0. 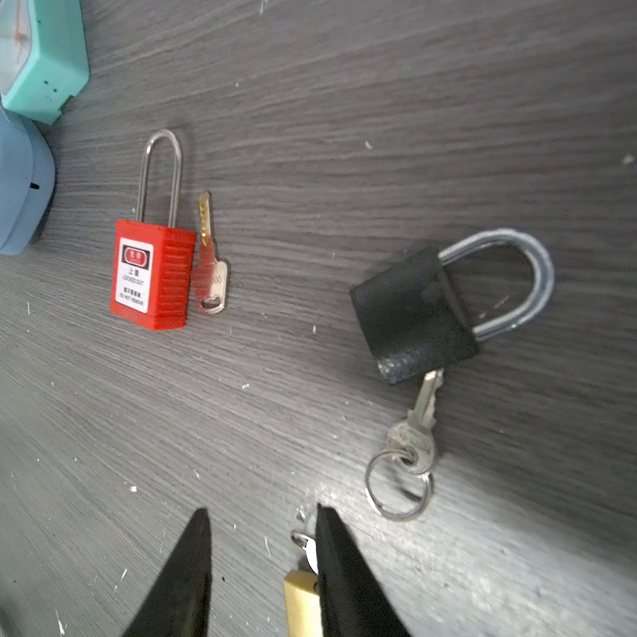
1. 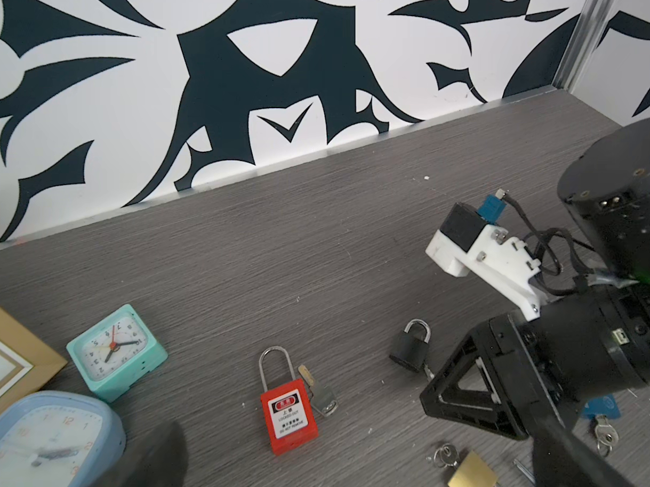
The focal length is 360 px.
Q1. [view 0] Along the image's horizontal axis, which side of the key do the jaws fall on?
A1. right

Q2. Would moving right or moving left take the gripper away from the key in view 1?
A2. left

